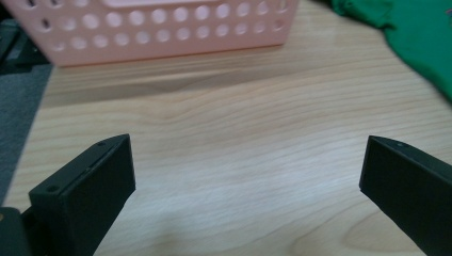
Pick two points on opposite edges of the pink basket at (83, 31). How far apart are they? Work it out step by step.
Physical size ≈ 19.2 cm
Edge pixels: (28, 33), (288, 33)
Apparent size = 288 − 28 = 260 px
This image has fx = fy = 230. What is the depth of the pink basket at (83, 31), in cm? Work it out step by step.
Depth = focal length × physical size ÷ apparent size = 230 × 19.2 ÷ 260 = 17.0 cm
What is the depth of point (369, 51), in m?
0.203
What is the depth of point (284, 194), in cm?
13.1
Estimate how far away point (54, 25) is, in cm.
15.7
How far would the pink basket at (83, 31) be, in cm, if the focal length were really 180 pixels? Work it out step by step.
Depth = focal length × physical size ÷ apparent size = 180 × 19.2 ÷ 260 = 13.3 cm
